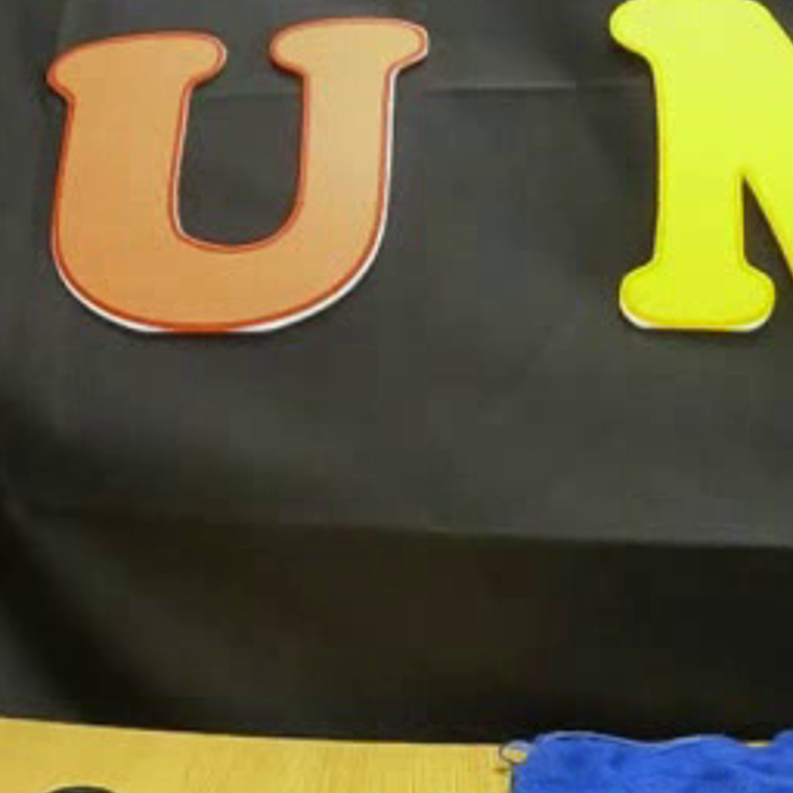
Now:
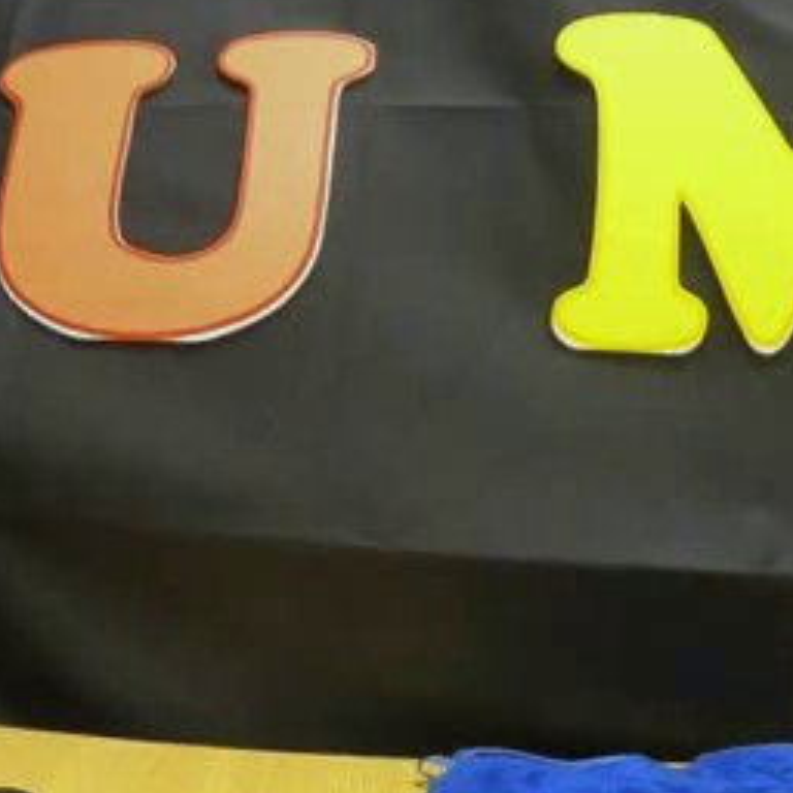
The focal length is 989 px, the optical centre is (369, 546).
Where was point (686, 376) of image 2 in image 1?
[755, 352]
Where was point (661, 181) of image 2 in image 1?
[722, 158]
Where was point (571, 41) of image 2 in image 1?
[625, 21]
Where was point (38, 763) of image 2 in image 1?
[117, 761]
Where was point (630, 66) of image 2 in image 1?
[684, 45]
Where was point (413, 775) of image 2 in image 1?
[496, 761]
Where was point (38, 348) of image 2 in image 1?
[102, 342]
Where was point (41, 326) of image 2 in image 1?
[104, 321]
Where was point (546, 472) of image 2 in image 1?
[621, 453]
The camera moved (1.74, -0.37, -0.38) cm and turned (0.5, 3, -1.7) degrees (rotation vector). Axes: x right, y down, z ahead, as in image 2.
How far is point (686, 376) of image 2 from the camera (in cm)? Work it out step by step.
Same point in image 1: (755, 352)
Lens distortion: too large to triangulate
Depth by eye ≈ 65.4 cm
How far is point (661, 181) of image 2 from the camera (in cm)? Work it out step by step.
Same point in image 1: (722, 158)
Lens distortion: too large to triangulate
Depth by eye ≈ 64.2 cm
